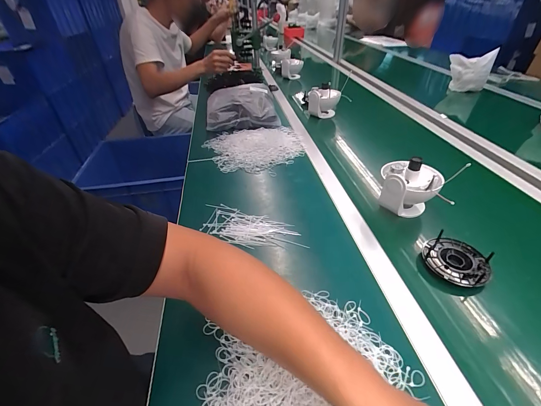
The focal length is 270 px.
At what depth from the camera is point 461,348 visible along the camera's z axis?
37.4 centimetres

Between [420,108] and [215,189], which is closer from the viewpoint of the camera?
[215,189]

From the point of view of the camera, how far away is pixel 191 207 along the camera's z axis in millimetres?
633

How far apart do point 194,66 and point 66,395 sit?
4.234 feet

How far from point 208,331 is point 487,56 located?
4.834 ft

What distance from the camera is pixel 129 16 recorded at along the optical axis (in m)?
1.02

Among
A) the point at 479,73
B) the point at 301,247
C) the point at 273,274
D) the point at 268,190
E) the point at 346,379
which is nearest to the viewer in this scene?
the point at 346,379

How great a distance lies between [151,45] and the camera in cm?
111.9

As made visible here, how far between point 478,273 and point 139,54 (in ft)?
4.28

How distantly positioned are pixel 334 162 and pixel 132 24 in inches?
37.05

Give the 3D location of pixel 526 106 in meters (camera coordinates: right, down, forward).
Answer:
(1.031, -0.390, 1.078)

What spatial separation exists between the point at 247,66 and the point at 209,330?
1331 millimetres

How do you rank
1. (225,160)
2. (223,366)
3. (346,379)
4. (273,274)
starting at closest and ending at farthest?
(346,379) < (273,274) < (223,366) < (225,160)

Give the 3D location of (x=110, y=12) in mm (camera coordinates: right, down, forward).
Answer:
(-1280, -1523, 2142)

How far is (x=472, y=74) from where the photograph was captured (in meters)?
1.12

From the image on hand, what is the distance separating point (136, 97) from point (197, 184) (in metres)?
0.94

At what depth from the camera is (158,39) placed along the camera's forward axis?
44.63 inches

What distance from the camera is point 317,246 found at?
510 millimetres

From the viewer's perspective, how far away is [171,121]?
140.0 centimetres

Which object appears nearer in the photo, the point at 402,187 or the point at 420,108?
the point at 402,187

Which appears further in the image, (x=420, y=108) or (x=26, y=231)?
(x=420, y=108)

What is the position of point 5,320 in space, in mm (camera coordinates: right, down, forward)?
(-175, 78, 177)

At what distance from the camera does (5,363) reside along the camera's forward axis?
0.17 metres
